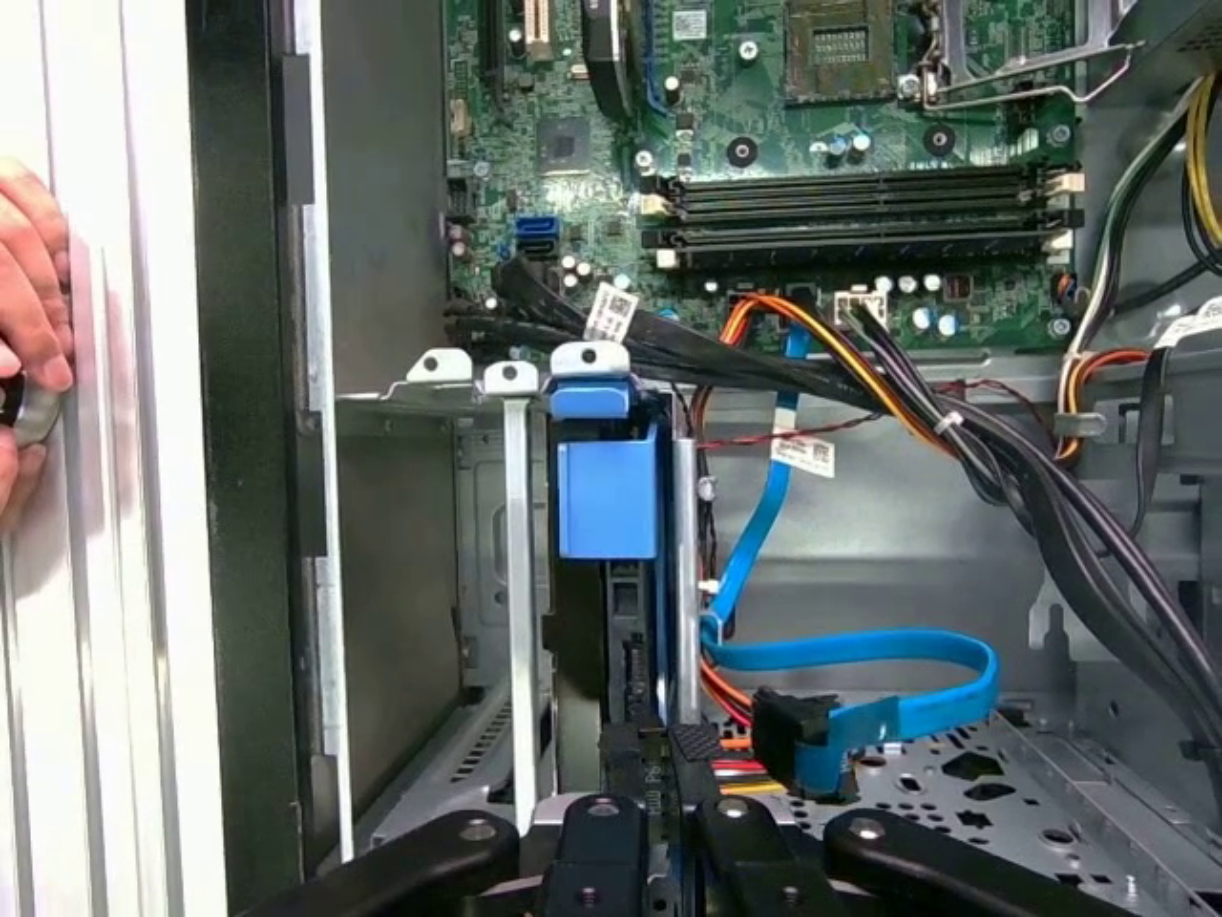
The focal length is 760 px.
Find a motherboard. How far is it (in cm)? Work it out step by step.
Location: (690, 153)
Opposite edges: (447, 175), (1081, 175)
Apparent size = 1081 - 447 = 634 px
True size ≈ 23.8 cm
Depth = focal length · true size / apparent size = 760 · 23.8 / 634 = 28.5 cm
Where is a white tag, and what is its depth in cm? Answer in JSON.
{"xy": [613, 310], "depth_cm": 23.4}
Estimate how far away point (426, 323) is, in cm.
28.0
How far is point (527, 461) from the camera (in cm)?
17.3
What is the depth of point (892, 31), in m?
0.288
